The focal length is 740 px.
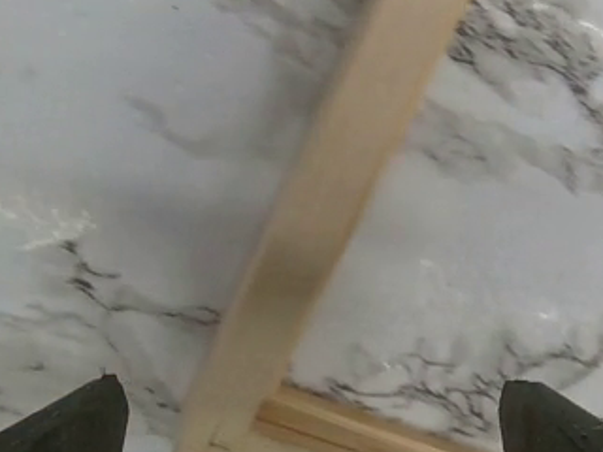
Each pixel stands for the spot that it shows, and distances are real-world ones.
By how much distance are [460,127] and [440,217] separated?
2.3 centimetres

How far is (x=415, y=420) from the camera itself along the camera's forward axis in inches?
8.09

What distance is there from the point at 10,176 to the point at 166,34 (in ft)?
0.162

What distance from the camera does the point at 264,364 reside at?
0.578ft

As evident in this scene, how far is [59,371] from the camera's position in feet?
0.636

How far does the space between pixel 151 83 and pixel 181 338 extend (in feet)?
0.210

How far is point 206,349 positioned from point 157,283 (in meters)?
0.022

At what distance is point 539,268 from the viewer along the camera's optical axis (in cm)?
19.4

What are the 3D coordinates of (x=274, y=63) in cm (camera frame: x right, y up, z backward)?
(-0.6, 3.7, -17.5)

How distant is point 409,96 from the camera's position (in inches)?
6.27

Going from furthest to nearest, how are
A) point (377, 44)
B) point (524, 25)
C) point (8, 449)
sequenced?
point (524, 25) → point (377, 44) → point (8, 449)

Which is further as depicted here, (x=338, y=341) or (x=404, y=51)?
(x=338, y=341)

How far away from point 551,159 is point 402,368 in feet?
0.223

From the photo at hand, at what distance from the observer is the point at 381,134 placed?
0.161 metres

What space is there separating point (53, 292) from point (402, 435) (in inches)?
4.00

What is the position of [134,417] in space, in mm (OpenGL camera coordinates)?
(-45, -52, -199)

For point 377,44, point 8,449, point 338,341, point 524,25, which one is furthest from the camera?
point 338,341

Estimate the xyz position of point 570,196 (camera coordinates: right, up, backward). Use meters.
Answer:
(0.070, 0.008, -0.189)

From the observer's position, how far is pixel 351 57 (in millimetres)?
157

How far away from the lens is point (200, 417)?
0.589 ft

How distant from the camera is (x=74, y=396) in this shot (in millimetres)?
130

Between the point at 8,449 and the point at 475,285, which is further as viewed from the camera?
the point at 475,285

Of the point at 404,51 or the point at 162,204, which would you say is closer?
the point at 404,51
